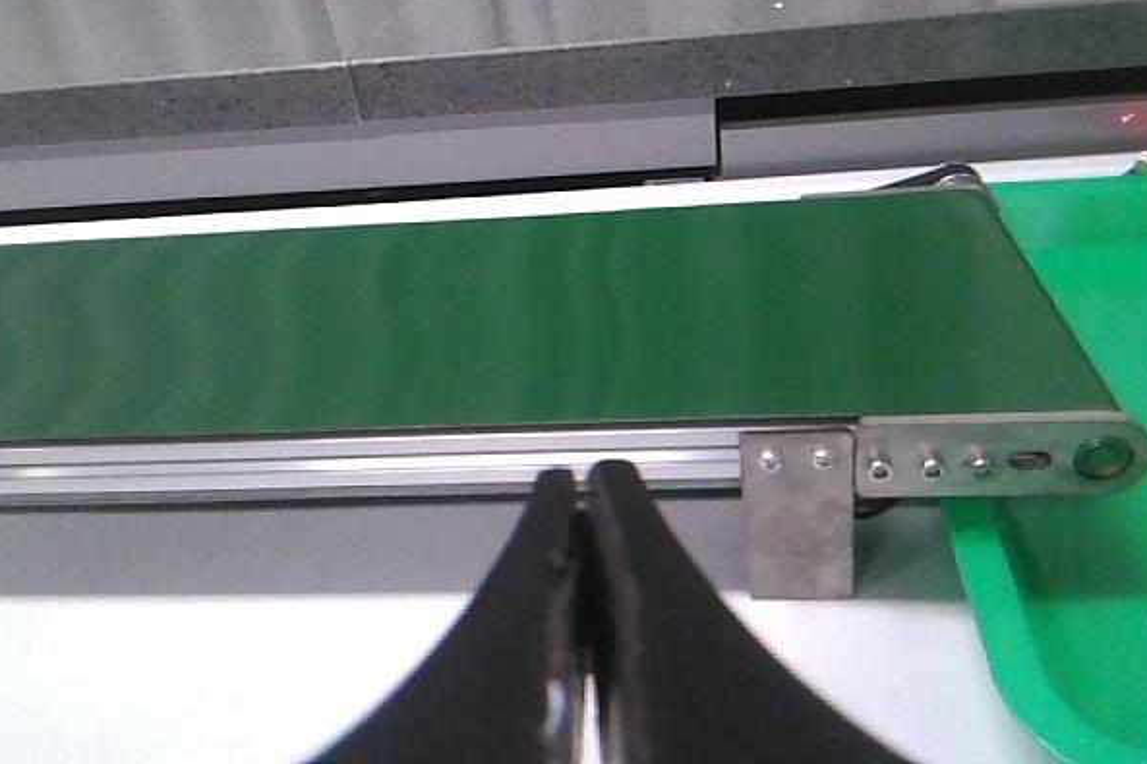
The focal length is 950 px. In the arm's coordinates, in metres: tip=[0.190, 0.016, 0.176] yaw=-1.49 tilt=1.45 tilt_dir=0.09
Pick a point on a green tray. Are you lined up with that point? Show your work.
Green tray: at (1084, 588)
Spot straight below the gripper: below the picture
Error right in the picture: about 0.141 m
Error up in the picture: about 0.135 m
Picture right, in the arm's axes = (cos(yaw), sin(yaw)) = (cos(-1.49), sin(-1.49)) = (0.081, -0.997)
Picture up, in the arm's axes = (-sin(yaw), cos(yaw)) = (0.997, 0.081)
Move = error right * picture right + error up * picture up = 0.141 * (0.081, -0.997) + 0.135 * (0.997, 0.081) = (0.146, -0.130) m
Target = tip + move = (0.190, 0.016) + (0.146, -0.130) = (0.336, -0.114) m
Length of the move = sqrt(0.146^2 + (-0.130)^2) = 0.195 m
Lined up (within 0.02 m)? 0.195 >= 0.02, so no
